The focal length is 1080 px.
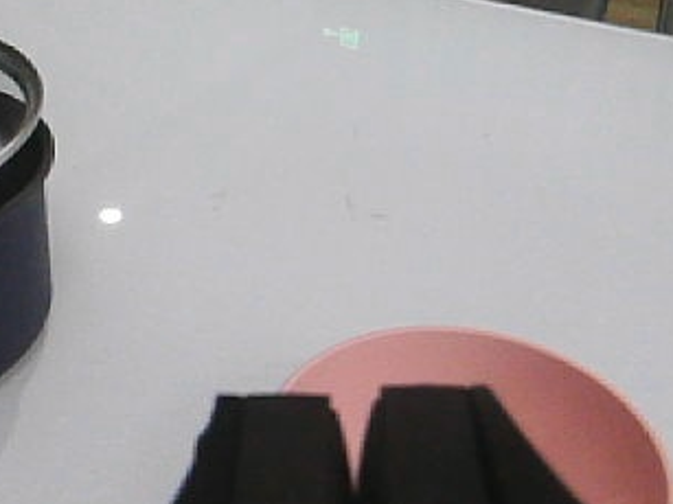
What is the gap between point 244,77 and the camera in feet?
2.485

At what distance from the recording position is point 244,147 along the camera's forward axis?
0.665 m

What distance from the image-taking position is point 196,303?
52.1 cm

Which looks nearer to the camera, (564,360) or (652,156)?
(564,360)

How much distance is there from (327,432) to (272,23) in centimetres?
77.9

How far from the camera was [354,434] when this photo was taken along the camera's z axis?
0.395 metres

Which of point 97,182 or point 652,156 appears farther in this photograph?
point 652,156

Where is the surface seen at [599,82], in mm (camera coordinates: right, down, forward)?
(192, -124, 783)

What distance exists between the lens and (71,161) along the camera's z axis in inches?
24.98

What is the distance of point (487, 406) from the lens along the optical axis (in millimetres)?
110

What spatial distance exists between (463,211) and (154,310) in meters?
0.193

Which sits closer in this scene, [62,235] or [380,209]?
[62,235]

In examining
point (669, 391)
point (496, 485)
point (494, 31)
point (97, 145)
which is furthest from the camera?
point (494, 31)

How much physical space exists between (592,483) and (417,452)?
1.048 feet

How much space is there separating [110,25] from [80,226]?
0.307 metres

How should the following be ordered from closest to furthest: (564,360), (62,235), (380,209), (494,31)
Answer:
1. (564,360)
2. (62,235)
3. (380,209)
4. (494,31)

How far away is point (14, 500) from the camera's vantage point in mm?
409

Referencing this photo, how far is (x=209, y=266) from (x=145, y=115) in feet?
0.613

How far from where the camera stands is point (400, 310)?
528 mm

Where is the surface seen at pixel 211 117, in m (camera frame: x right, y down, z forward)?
(-0.082, -0.088, 0.699)

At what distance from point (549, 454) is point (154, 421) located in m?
0.159

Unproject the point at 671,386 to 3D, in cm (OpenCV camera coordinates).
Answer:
(15.0, 6.0, 49.1)

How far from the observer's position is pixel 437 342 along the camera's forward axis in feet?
1.367
